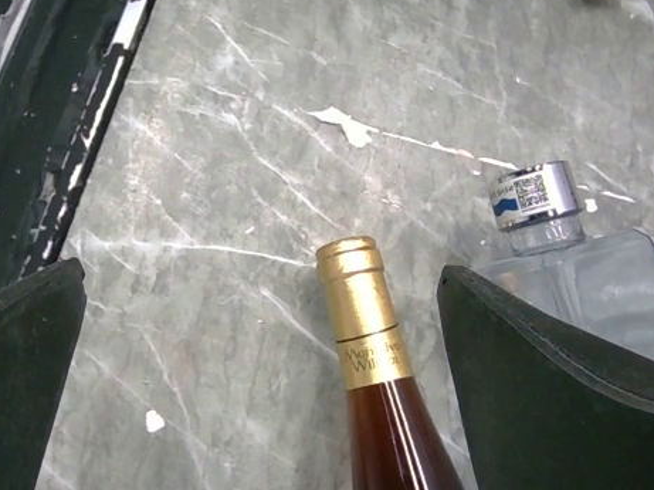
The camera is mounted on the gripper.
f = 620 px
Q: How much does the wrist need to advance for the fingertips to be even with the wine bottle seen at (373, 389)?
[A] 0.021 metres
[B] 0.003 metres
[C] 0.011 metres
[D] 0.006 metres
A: A
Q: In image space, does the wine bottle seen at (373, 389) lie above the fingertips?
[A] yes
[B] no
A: B
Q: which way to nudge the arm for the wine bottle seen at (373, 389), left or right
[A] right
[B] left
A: A
